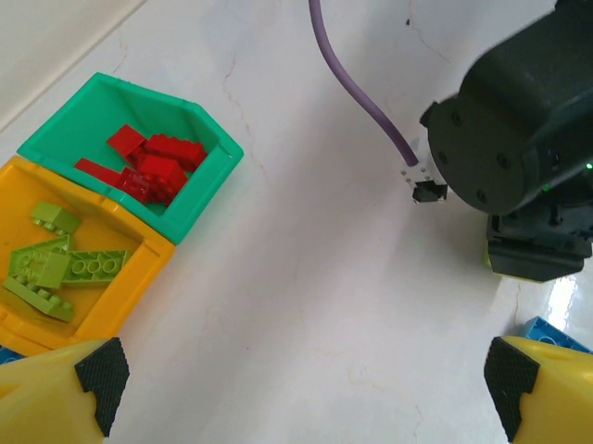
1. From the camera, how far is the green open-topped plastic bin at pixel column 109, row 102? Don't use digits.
four hundred two millimetres
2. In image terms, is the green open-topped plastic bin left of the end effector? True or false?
true
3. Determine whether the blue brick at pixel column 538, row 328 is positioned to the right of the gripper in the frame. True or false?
true
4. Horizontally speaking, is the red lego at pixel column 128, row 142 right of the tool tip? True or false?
false
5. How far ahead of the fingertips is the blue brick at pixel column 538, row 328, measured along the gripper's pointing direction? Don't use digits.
one hundred fifty millimetres
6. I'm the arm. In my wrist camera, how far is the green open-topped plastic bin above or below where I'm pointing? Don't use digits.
up: eighteen millimetres
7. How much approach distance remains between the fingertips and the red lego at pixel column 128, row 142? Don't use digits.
three hundred twenty-seven millimetres
